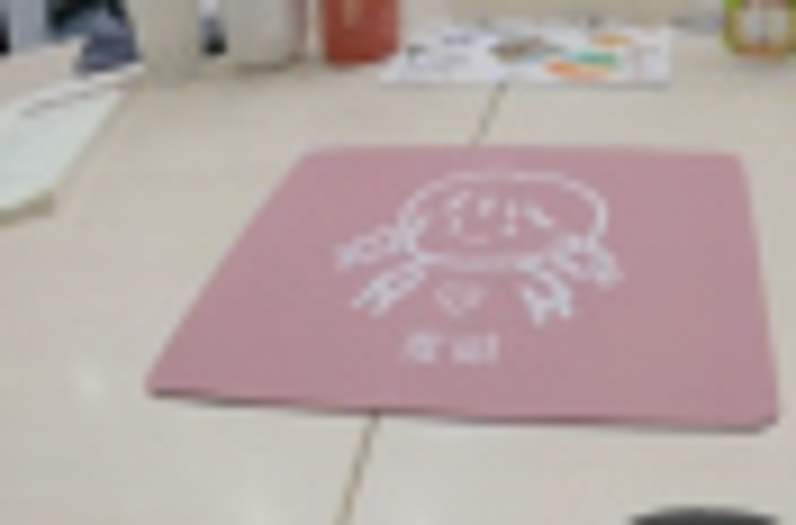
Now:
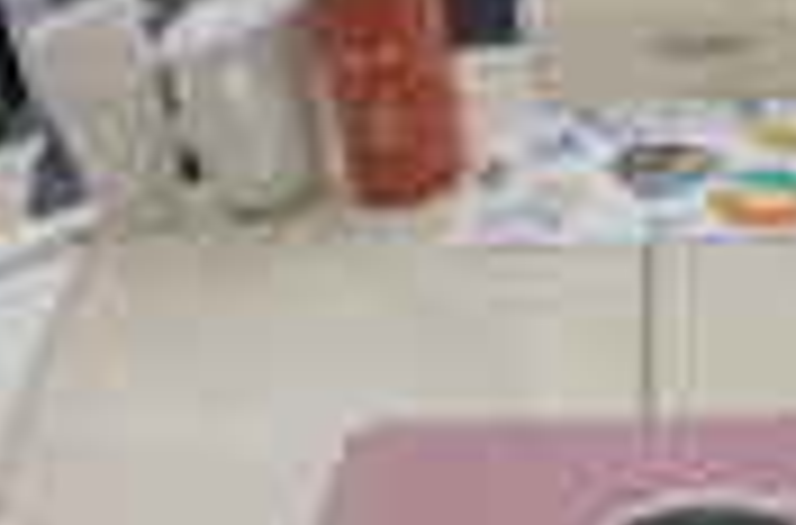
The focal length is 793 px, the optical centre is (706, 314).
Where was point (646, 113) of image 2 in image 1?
[523, 22]
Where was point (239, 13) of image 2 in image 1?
out of view
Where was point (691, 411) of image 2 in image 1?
[501, 144]
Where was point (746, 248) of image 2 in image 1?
[562, 87]
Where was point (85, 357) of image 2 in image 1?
[130, 140]
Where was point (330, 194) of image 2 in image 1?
[306, 60]
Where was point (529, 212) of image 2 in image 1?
[433, 68]
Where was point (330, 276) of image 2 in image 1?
[303, 96]
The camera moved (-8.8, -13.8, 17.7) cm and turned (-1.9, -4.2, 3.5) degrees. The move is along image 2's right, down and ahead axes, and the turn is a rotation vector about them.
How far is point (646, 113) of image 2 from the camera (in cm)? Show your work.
Match in image 1: (523, 22)
Lens distortion: too large to triangulate
Depth by eye: about 44.4 cm
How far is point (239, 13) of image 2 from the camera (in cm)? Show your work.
Match in image 1: out of view, so can't triangulate
Depth by eye: about 31.9 cm
